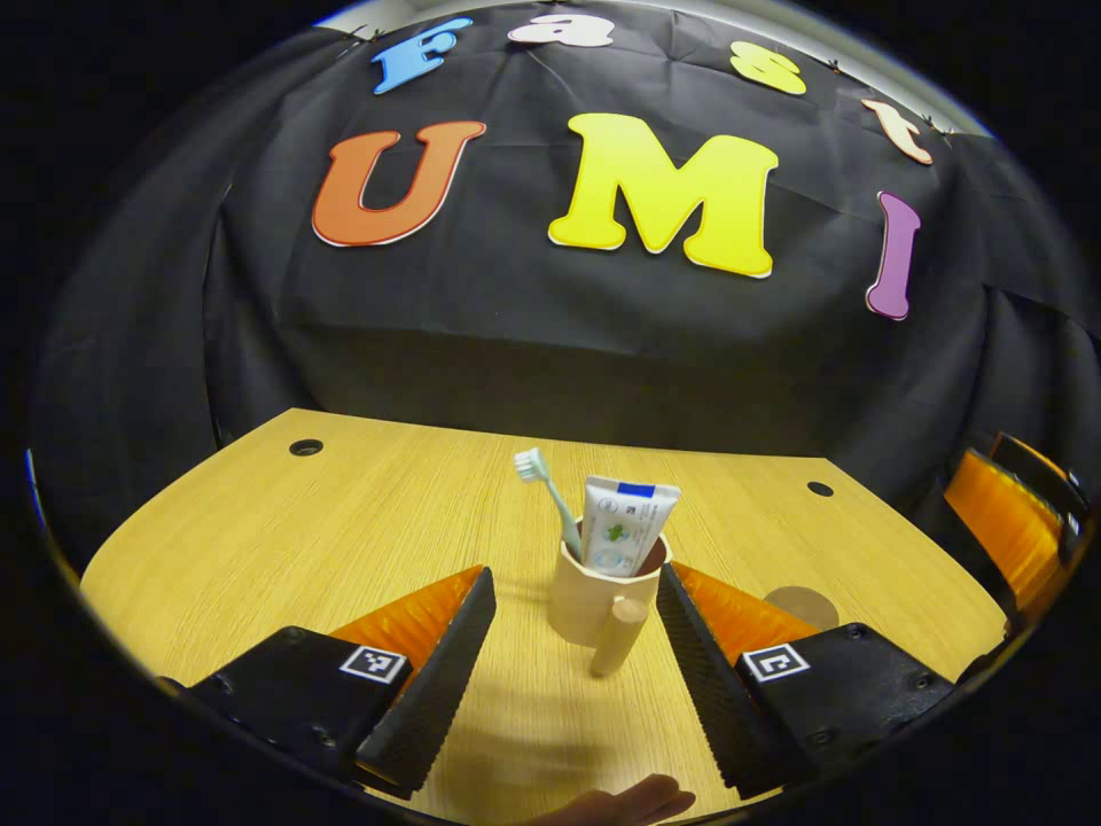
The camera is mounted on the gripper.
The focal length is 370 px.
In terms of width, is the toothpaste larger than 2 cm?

Yep.

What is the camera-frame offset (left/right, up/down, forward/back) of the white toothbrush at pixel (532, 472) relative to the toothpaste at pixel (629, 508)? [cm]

4.7 cm left; 1.8 cm up; 1.3 cm forward.

